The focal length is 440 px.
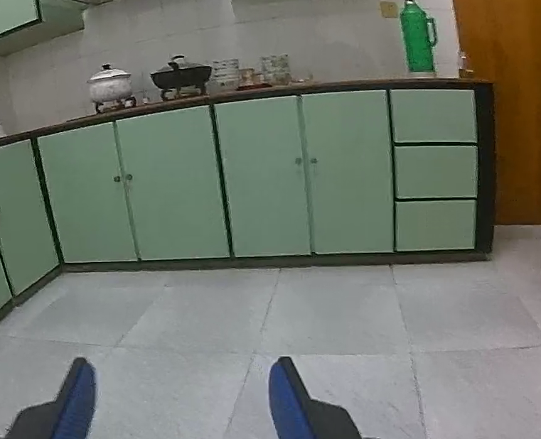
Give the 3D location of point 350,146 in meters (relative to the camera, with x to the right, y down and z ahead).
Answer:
(0.337, -0.300, 1.768)

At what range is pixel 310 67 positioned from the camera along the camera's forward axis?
2217 millimetres

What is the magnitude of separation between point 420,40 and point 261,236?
3.664 ft

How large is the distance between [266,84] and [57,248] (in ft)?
4.463

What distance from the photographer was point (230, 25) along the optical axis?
7.213 feet

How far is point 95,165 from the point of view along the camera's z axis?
6.389 ft

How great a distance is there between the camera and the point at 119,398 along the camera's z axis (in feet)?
3.673

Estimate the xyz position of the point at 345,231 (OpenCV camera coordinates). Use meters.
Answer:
(0.327, 0.050, 1.885)

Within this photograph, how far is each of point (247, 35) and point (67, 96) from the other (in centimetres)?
117.4

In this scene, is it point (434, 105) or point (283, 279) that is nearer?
point (434, 105)

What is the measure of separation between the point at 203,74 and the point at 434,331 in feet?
5.005

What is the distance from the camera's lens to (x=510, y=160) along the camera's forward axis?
219.0cm

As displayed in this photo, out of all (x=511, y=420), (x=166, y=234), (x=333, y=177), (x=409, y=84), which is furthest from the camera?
(x=166, y=234)

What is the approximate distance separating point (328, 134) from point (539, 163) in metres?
1.396

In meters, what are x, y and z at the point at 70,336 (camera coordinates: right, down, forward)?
(-0.753, 0.442, 1.485)

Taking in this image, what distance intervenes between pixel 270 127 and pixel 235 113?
0.157 metres

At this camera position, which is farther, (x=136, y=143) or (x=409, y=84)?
(x=136, y=143)

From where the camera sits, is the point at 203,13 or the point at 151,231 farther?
the point at 203,13

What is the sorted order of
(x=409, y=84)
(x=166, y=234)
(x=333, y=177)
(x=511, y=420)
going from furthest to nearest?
(x=166, y=234), (x=333, y=177), (x=409, y=84), (x=511, y=420)

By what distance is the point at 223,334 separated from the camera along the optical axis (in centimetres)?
145.6

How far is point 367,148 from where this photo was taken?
175.9cm

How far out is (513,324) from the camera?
1323mm

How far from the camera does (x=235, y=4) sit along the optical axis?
215.8 centimetres
